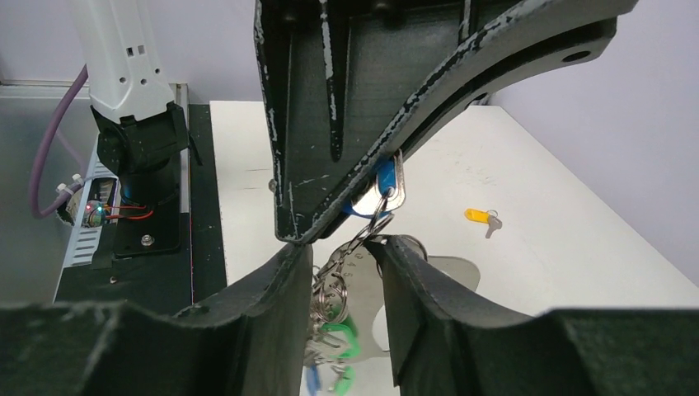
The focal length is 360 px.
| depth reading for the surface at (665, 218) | 0.597m. |
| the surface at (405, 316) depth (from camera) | 0.092m. |
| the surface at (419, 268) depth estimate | 0.103m. |
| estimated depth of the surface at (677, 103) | 0.566m. |
